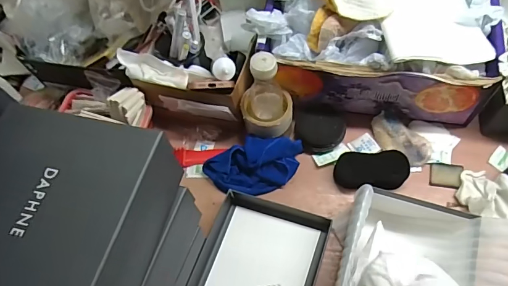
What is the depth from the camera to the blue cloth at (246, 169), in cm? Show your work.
Opposite edges: (203, 163), (298, 167)
True size across the view ≈ 16.8 cm
Apparent size = √((298 − 203)² + (167 − 163)²) = 95 px
Focal length ≈ 380 px
Distance from the camera = focal length × true size / apparent size = 380 × 16.8 / 95 = 67.2 cm
